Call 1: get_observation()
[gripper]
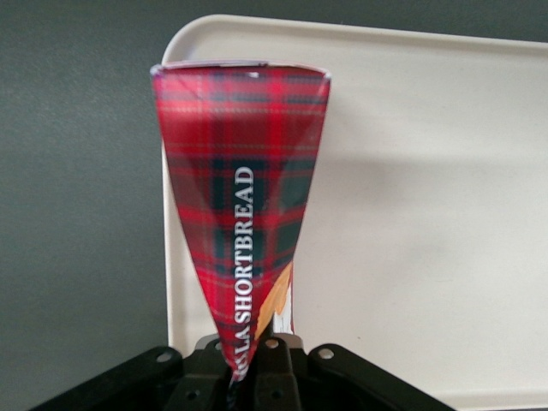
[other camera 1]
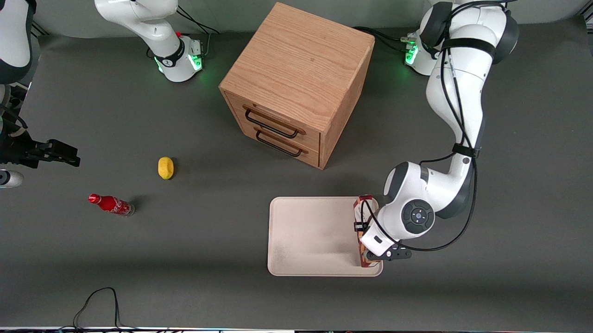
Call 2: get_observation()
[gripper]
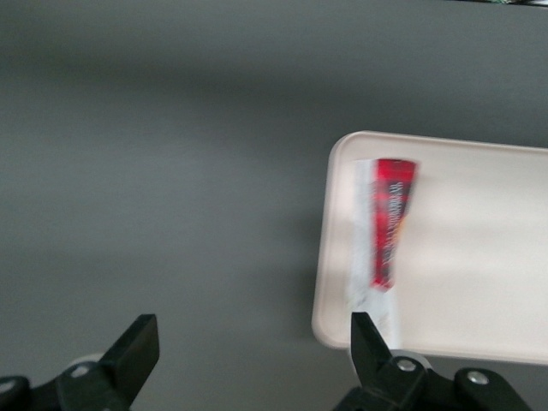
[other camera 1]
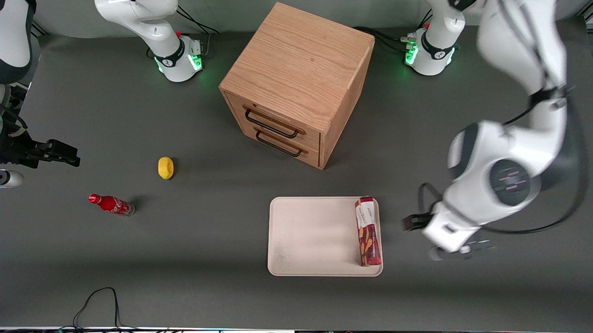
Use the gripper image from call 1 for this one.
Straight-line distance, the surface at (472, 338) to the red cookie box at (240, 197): 26 centimeters.
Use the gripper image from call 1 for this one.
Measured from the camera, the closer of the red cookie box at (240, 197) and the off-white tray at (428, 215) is the red cookie box.
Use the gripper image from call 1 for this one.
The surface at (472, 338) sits 25 centimeters from the camera.
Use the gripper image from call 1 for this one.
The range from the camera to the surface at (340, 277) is 23 centimeters.
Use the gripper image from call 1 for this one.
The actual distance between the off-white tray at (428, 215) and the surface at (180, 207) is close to 19 centimeters.
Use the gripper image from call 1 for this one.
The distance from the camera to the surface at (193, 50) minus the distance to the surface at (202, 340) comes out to 5 centimeters.
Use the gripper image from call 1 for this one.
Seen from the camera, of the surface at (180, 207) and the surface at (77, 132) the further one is the surface at (77, 132).
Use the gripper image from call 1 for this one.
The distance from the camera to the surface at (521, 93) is 21 centimeters.
